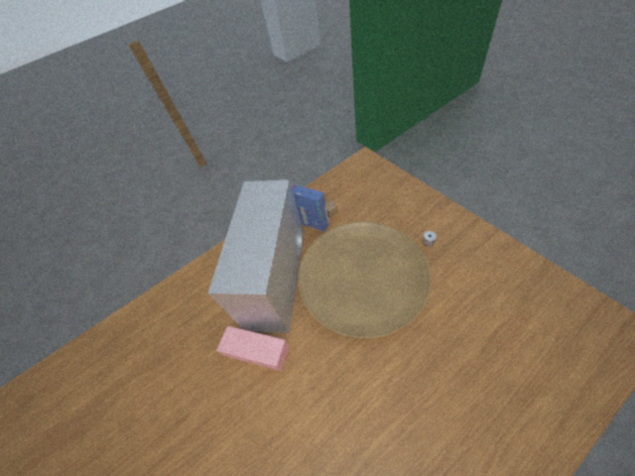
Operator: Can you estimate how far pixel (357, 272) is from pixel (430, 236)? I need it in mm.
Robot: 148
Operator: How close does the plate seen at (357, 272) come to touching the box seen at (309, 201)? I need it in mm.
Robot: 13
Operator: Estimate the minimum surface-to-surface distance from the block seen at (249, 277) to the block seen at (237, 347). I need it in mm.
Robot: 6
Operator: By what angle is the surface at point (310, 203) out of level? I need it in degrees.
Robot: 89
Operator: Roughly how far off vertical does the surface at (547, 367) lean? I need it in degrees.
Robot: 90
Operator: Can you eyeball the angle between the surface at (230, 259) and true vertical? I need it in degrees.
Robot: 90
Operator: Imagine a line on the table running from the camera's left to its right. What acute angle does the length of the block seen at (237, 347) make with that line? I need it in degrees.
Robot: 15
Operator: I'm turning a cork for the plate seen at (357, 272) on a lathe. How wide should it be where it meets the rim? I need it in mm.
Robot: 223
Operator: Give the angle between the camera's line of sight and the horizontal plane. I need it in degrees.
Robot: 53
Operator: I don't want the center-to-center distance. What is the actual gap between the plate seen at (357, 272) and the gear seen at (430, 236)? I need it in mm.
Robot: 17
